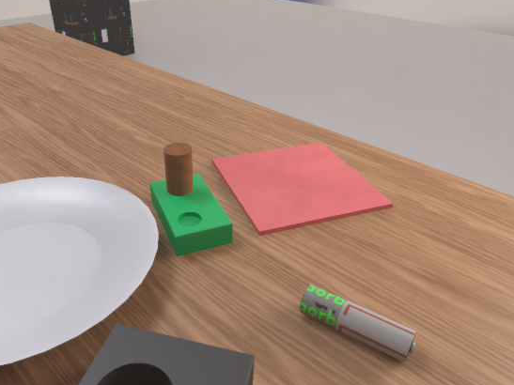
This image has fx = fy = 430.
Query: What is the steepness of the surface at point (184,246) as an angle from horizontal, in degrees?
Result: 90 degrees
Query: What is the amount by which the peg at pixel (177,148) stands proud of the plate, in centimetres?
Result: 2.9 centimetres
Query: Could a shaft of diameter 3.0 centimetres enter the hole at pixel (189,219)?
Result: no
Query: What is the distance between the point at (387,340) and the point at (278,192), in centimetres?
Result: 13.3 centimetres
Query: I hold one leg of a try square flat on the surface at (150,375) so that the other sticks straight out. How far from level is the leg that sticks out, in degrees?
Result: 0 degrees
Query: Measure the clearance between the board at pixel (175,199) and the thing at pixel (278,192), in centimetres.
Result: 1.8 centimetres
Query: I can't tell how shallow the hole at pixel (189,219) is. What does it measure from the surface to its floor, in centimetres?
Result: 0.3 centimetres
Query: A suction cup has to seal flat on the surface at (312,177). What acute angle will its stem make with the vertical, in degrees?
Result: 0 degrees
